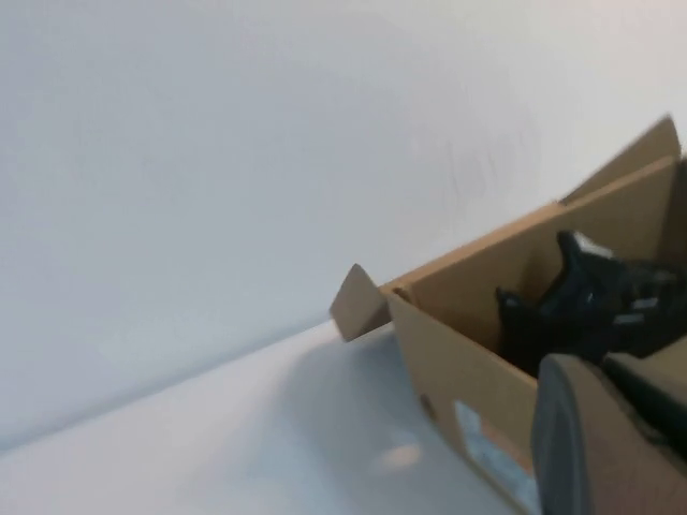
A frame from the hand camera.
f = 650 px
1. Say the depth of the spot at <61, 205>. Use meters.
Roughly 0.624m
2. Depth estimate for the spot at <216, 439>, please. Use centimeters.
Roughly 63.0cm
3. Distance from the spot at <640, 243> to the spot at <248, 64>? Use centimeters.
Roughly 41.3cm
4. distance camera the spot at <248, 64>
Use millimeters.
Roughly 647mm
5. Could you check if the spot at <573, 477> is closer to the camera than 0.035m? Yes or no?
No
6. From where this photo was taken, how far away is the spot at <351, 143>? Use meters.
Roughly 0.725m
